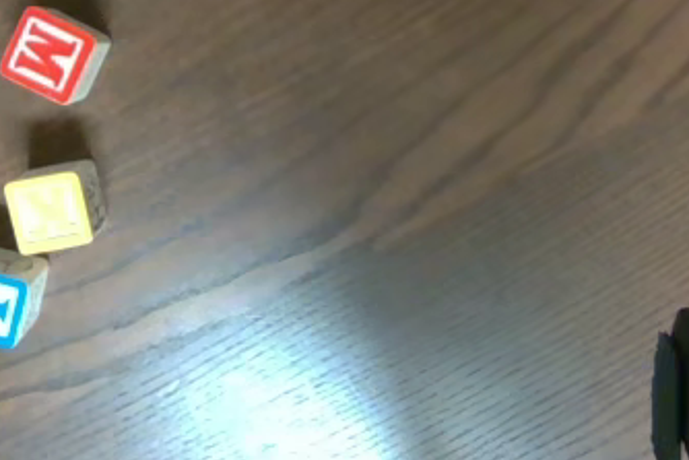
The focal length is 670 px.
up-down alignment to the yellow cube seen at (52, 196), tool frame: down: 6.1 cm
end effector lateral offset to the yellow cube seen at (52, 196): left: 10.3 cm
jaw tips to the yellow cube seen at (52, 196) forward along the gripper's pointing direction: 16.4 cm
